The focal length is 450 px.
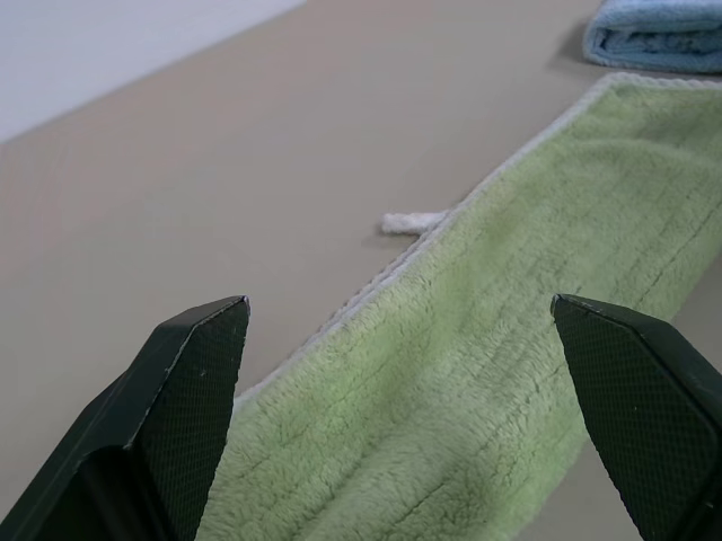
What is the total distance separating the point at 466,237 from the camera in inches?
7.62

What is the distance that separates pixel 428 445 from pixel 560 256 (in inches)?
3.99

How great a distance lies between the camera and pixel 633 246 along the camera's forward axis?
18.3 centimetres

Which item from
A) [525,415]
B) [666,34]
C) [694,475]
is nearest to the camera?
[694,475]

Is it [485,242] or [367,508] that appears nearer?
[367,508]

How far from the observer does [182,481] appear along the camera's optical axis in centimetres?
6.7

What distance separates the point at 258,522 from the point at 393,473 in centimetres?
3.9

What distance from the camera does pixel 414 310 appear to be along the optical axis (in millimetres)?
165

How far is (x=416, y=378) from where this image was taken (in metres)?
0.15

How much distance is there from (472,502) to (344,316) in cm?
7.4

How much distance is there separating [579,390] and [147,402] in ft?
0.27

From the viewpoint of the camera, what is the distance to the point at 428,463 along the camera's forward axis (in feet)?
0.41

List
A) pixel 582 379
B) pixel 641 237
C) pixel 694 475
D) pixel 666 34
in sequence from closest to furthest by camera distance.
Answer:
pixel 694 475, pixel 582 379, pixel 641 237, pixel 666 34

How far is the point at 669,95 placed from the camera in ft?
0.83

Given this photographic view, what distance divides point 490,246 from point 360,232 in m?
0.06

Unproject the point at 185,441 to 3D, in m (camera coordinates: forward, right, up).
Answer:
(0.068, -0.027, -0.026)

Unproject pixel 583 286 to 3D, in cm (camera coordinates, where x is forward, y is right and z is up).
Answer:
(17.3, 8.7, -0.6)

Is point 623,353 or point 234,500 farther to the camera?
point 234,500

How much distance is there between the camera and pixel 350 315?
16.4 centimetres

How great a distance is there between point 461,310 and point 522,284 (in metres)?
0.03

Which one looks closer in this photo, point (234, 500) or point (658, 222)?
point (234, 500)

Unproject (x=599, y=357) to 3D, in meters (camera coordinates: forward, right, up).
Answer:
(0.085, 0.046, -0.016)

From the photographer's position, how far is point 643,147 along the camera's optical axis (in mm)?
229
